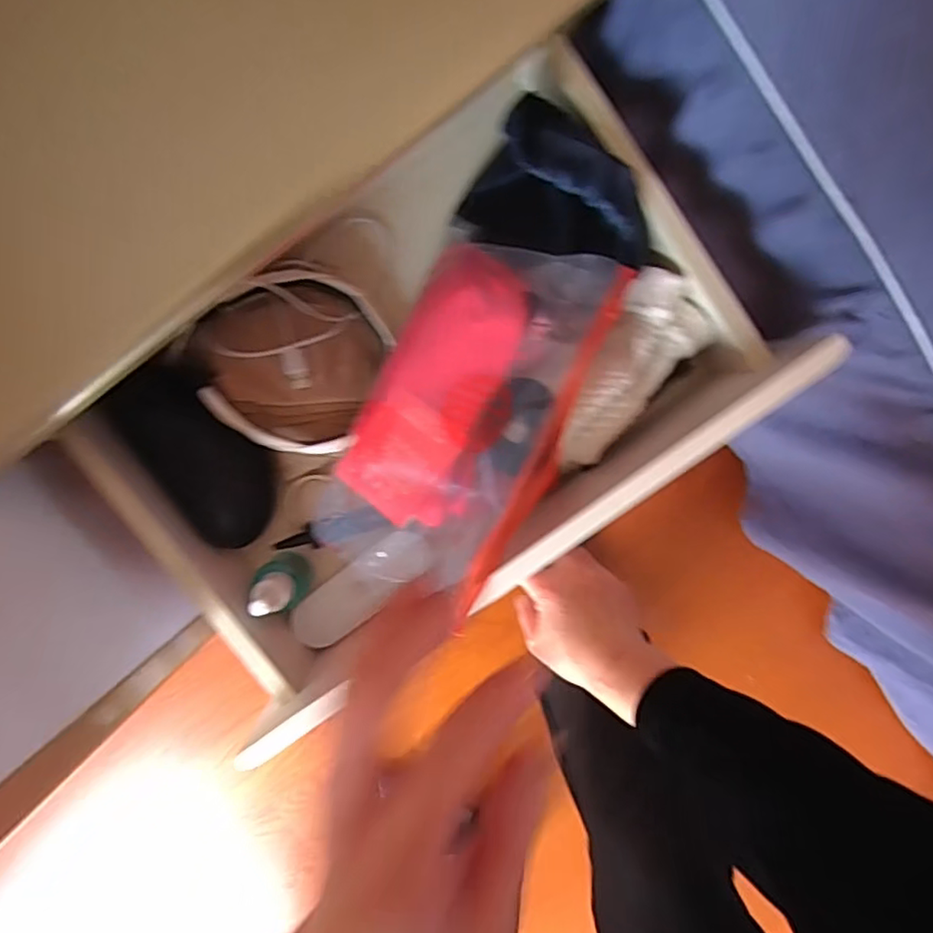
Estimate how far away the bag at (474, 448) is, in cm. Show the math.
Endpoints: (546, 253), (388, 585)
Physical span ~ 25.9 cm
Span in pixels = sqrt((546 - 388)**2 + (585 - 253)**2) = 368 px
Focal length ~ 610 px
Depth = focal length * physical span / span in pixels = 610 * 25.9 / 368 = 42.9 cm
